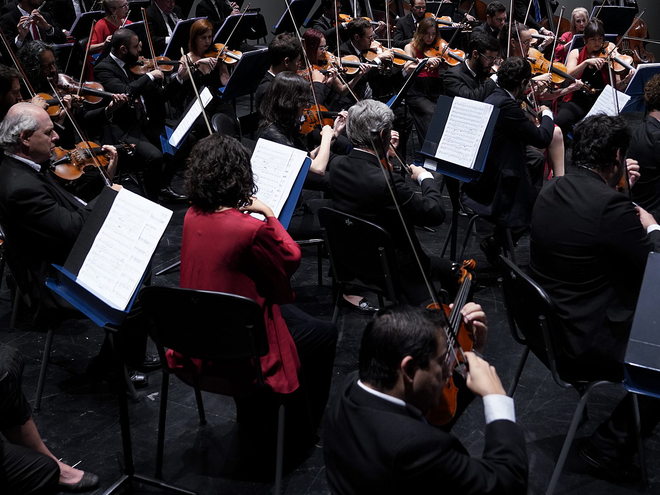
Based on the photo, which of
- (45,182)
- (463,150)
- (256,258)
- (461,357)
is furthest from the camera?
(463,150)

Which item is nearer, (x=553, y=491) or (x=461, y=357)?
(x=461, y=357)

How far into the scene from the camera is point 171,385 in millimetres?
4330

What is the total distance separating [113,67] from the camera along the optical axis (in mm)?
6488

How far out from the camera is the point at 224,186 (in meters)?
3.30

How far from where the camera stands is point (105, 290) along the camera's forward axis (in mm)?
3254

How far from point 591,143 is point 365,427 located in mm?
1919

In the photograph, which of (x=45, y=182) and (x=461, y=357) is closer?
(x=461, y=357)

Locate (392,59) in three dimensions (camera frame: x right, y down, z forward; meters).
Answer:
(0.56, -1.67, 7.55)

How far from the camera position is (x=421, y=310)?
2.21 meters

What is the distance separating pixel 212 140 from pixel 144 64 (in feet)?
12.3

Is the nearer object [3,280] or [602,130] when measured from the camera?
[602,130]

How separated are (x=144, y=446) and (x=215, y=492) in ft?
1.59

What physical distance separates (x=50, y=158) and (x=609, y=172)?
8.64 ft

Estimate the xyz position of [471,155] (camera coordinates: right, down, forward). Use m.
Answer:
(0.84, -0.54, 5.00)

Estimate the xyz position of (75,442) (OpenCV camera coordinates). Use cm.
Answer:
(-111, 85, 388)

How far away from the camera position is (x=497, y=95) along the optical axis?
17.2 ft

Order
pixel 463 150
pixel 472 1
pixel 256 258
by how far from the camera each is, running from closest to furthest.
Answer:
pixel 256 258 < pixel 463 150 < pixel 472 1

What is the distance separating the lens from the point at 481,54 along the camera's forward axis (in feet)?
19.3

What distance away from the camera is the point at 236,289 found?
332 centimetres

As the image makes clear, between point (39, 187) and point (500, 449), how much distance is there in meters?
2.57

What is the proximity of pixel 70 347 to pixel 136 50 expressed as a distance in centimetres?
291

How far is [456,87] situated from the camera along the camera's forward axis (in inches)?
235
